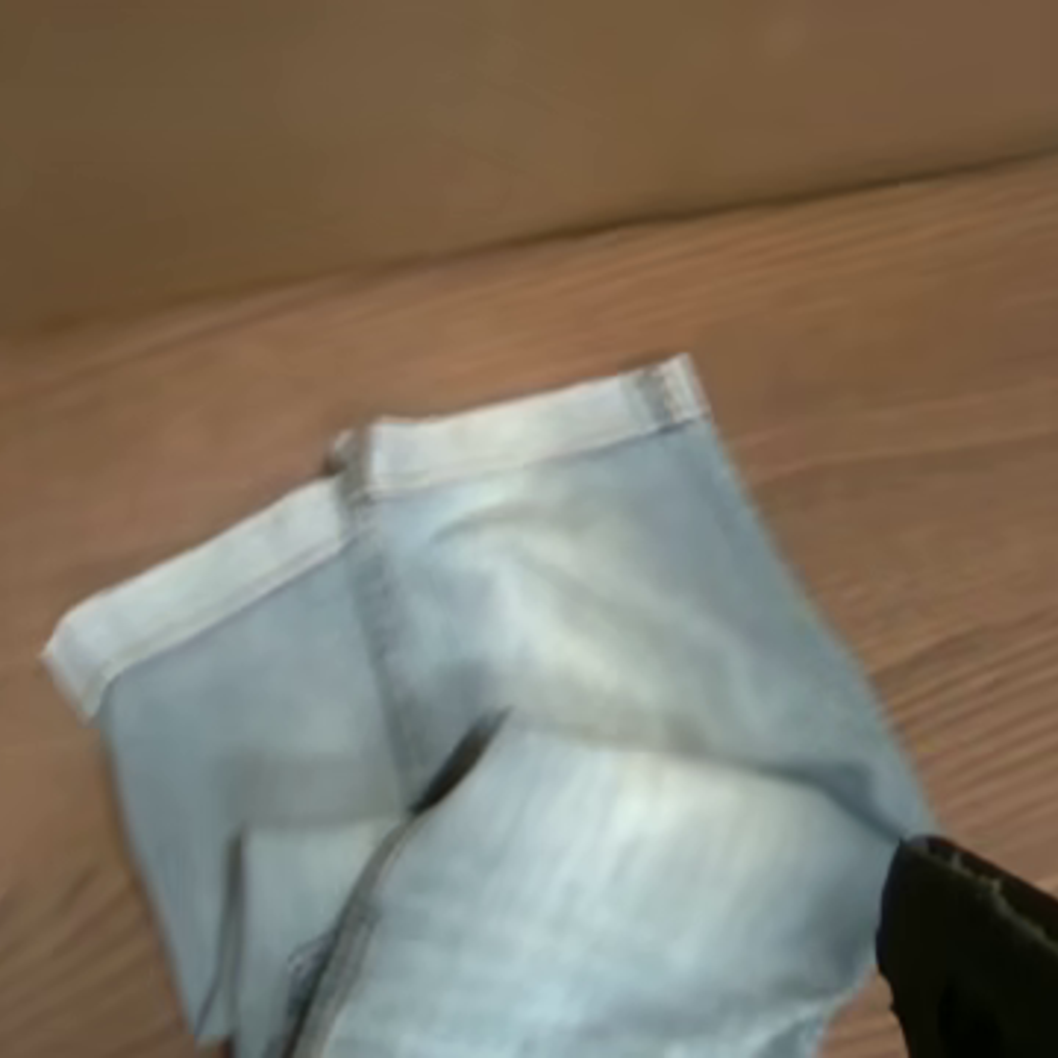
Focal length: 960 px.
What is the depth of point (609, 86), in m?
0.40
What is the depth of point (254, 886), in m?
0.40
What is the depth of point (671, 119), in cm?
44.2
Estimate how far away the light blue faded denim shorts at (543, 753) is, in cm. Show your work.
Actual size ~ 33.6 cm
Endpoints: (153, 906), (832, 641)
Size in pixels = sqrt((832 - 153)**2 + (906 - 641)**2) = 729 px
Depth = focal length * actual size / size in pixels = 960 * 33.6 / 729 = 44.2 cm
